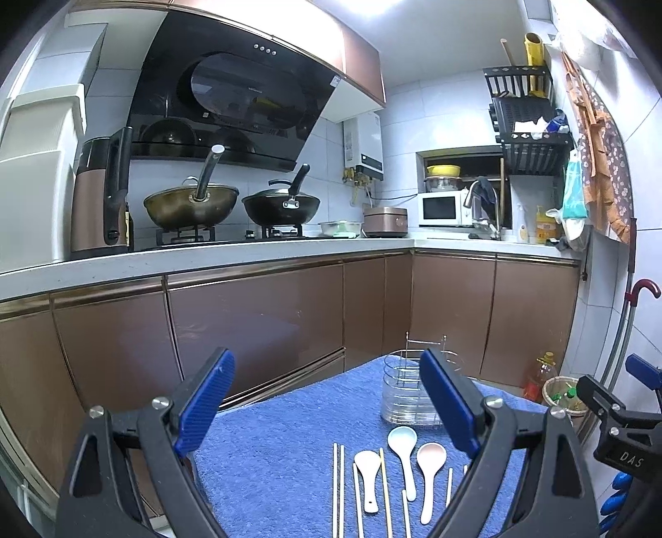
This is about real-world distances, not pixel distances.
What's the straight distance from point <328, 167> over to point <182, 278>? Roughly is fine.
1.36 m.
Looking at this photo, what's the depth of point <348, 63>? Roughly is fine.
0.99 m.
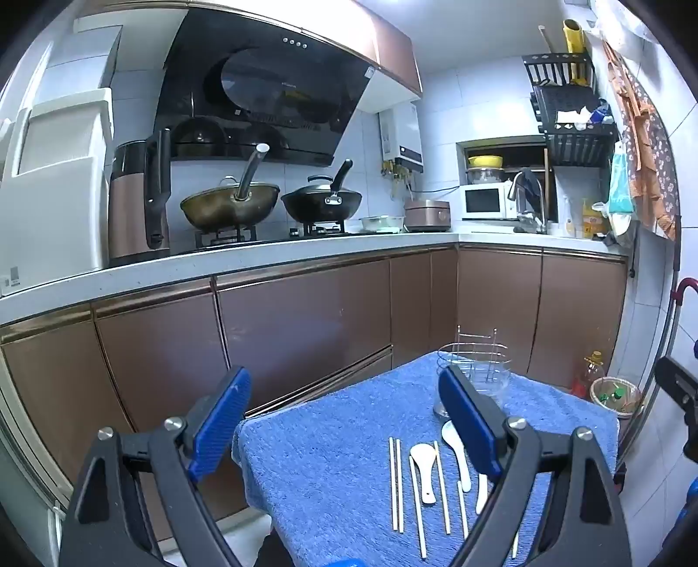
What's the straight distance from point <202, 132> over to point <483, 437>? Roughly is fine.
1.15 m.
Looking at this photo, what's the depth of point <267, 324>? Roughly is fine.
0.58 m.
